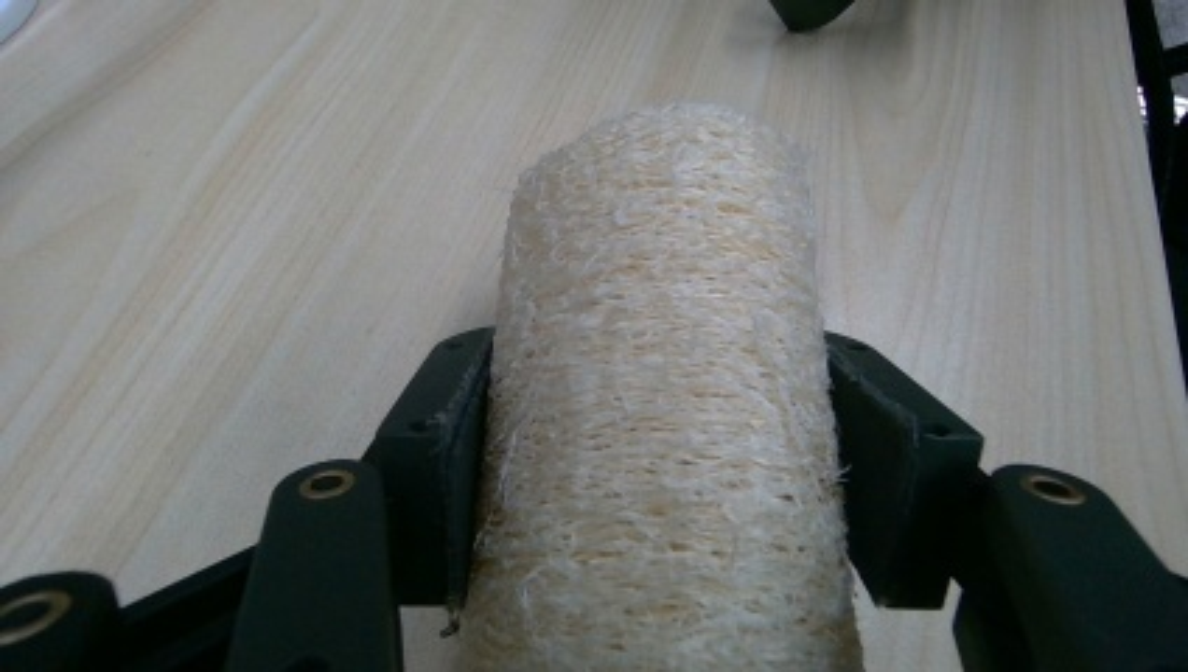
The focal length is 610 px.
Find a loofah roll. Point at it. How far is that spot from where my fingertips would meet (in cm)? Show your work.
Where the fingertips would meet: at (646, 376), depth ≈ 11.4 cm
Loofah roll: at (662, 550), depth ≈ 5.2 cm
Ahead = object depth - fingertip depth = 5.2 - 11.4 = -6.2 cm
Right of the fingertips ≈ -0.4 cm
Down from the fingertips ≈ 1.1 cm
Distance = sqrt(ahead^2 + right^2 + down^2) = sqrt((-6.2)^2 + (-0.4)^2 + 1.1^2) = 6.3 cm
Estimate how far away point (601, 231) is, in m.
0.069
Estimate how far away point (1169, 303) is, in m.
0.143
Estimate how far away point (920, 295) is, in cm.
14.0
